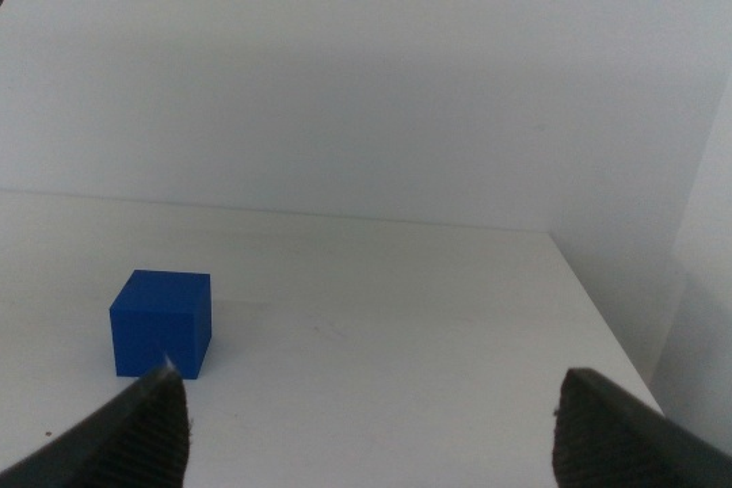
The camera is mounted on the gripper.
- Which way is the blue cube from the gripper, left or right?
= left
- What's the remaining forward stroke to the blue cube? I need it in millimetres. Just the number.
= 230
